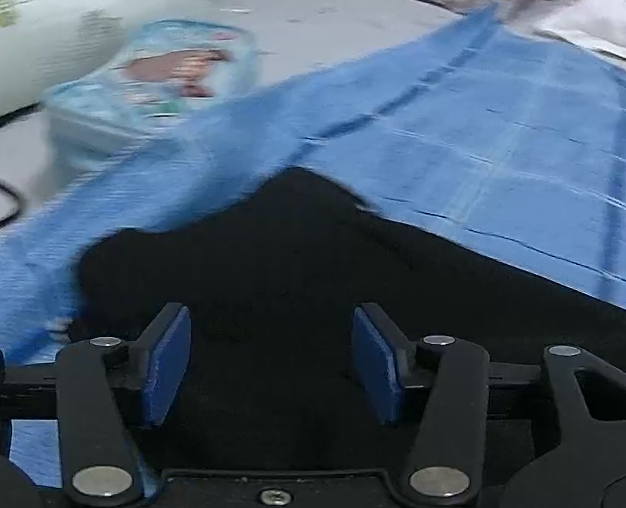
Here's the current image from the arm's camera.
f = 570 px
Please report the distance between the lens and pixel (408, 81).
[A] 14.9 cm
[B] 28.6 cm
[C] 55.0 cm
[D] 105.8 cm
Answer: C
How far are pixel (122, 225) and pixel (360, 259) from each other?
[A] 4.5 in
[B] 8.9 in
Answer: A
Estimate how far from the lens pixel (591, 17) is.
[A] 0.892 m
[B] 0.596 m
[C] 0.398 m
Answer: A
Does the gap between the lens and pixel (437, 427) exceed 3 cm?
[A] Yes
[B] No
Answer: A
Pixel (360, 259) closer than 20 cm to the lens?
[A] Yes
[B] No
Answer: B
